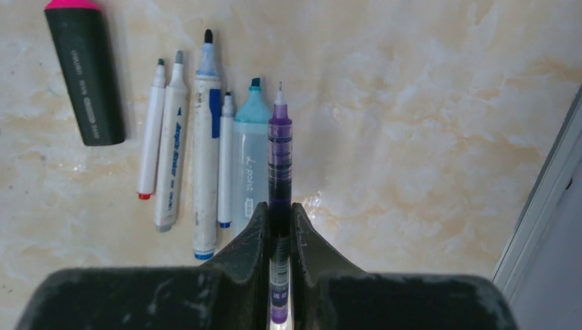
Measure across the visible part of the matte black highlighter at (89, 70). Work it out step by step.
Real size: about 2.6 cm
Edge pixels: (64, 78), (112, 64)
Apparent size = sqrt((112 - 64)^2 + (78 - 64)^2) = 50 px
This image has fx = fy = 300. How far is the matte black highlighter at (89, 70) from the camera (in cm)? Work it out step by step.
Distance = focal length * real size / apparent size = 300 * 2.6 / 50 = 15.6 cm
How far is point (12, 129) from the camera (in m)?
0.184
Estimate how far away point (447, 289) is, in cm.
3.3
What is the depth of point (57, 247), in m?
0.206
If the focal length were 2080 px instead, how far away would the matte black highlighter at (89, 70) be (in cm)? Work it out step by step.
Distance = focal length * real size / apparent size = 2080 * 2.6 / 50 = 108.2 cm
